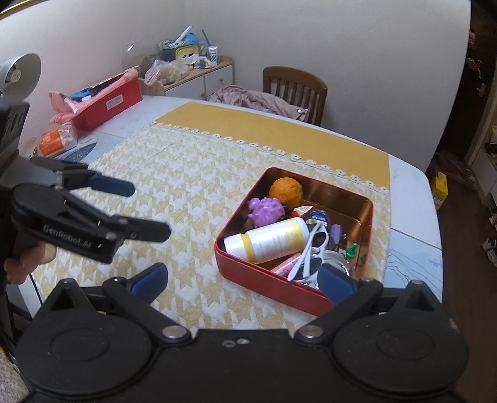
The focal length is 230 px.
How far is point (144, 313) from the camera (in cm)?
6.0
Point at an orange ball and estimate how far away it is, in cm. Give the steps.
Position in the image: (285, 189)
Edges: (273, 182), (301, 200)
Span in the image = √((301 − 273)² + (200 − 182)²) = 33 px
True span ≈ 5.3 cm
Distance = focal length × true span ÷ span in the image = 230 × 5.3 ÷ 33 = 36.9 cm
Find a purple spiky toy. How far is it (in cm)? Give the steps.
Position in the image: (268, 210)
Edges: (251, 212), (284, 211)
Span in the image = √((284 − 251)² + (212 − 211)²) = 33 px
True span ≈ 4.8 cm
Distance = focal length × true span ÷ span in the image = 230 × 4.8 ÷ 33 = 33.5 cm
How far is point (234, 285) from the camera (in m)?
0.304
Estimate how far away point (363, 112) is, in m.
1.064
